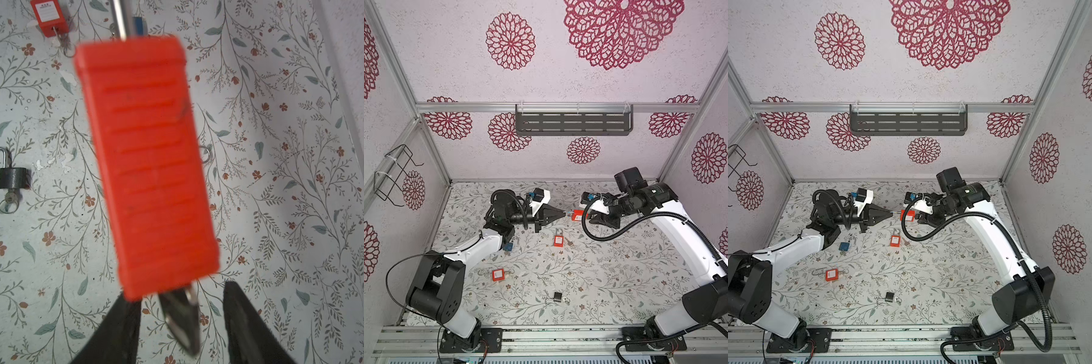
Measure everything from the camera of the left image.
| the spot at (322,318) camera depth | 14.5 inches |
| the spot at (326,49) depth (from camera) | 17.1 inches |
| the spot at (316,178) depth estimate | 15.6 inches |
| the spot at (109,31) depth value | 13.7 inches |
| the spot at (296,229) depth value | 14.8 inches |
